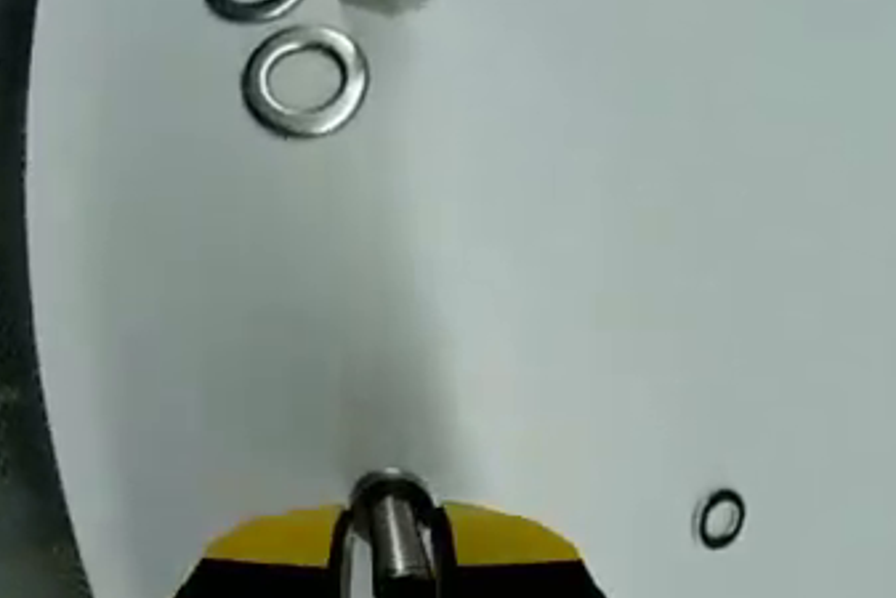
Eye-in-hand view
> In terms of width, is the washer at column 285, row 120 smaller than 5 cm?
yes
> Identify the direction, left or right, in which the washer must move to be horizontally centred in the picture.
right
